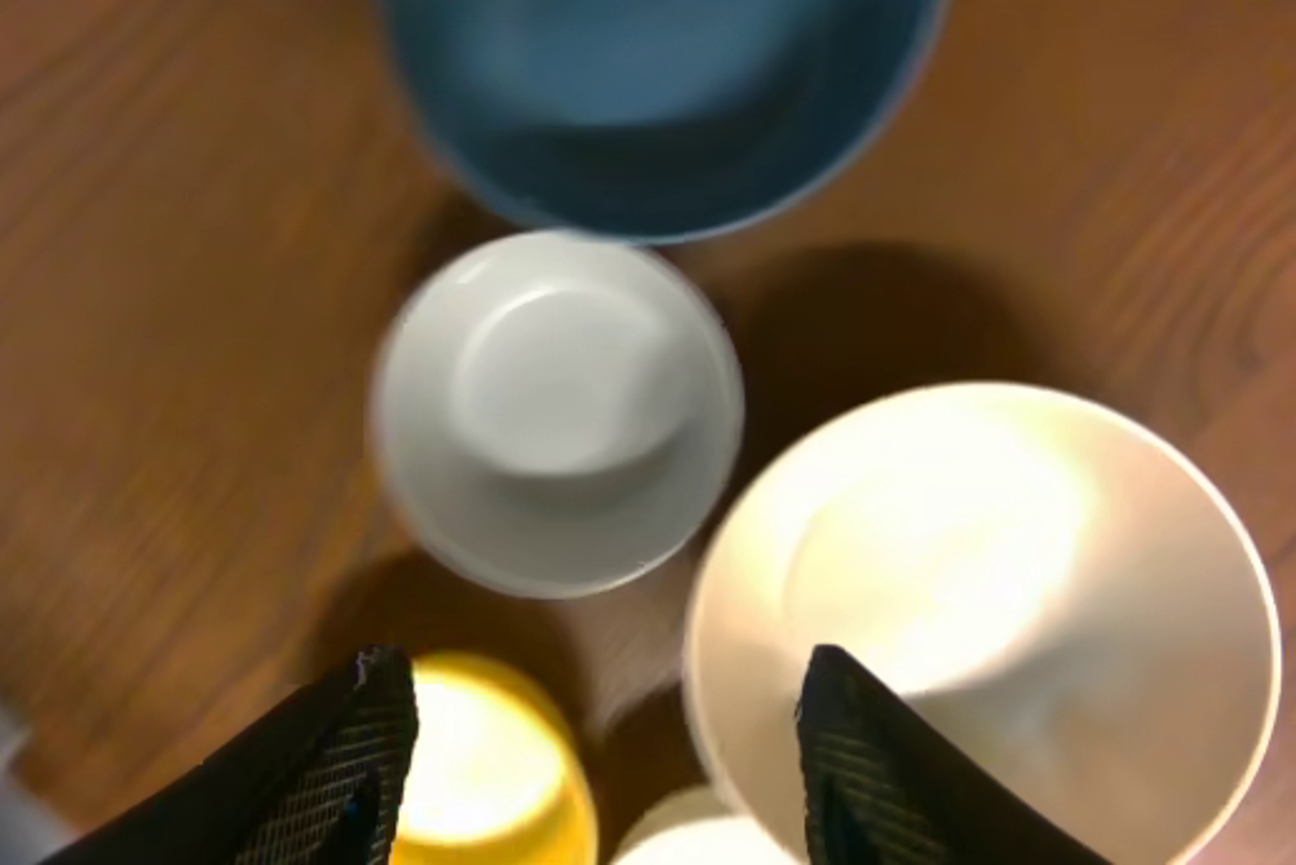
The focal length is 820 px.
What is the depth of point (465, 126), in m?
0.269
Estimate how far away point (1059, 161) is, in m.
0.282
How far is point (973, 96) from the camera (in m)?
0.284
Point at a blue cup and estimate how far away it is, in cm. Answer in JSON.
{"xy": [645, 96], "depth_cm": 29.8}
